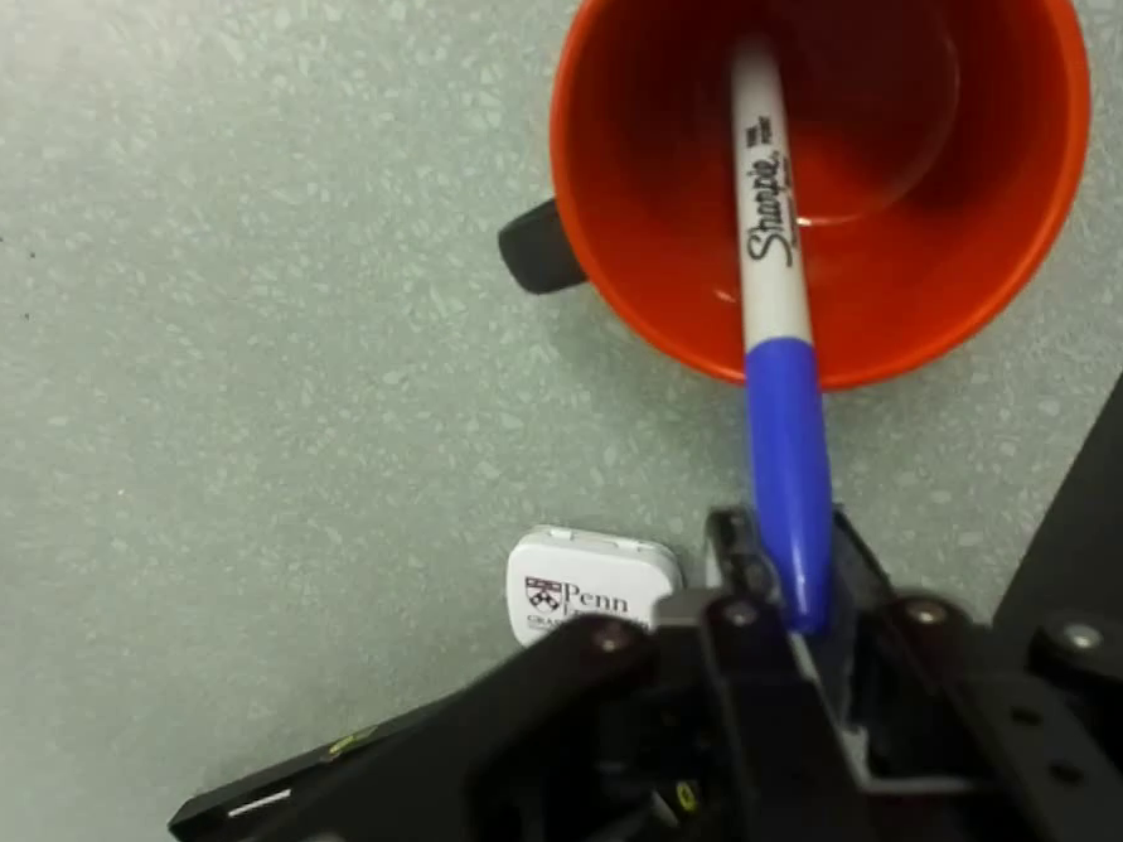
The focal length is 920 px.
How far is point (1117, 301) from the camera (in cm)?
23.4
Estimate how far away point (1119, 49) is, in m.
0.21
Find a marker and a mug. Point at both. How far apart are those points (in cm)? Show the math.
Marker: pixel (782, 363), depth ≈ 16.8 cm
Mug: pixel (938, 109), depth ≈ 21.5 cm
Offset in the image plane ≈ 7.8 cm
Depth offset = 21.5 - 16.8 = 4.7 cm
Straight-line distance = sqrt(offset in the image plane^2 + depth offset^2) = sqrt(7.8^2 + 4.7^2) = 9.1 cm
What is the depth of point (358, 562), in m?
0.36
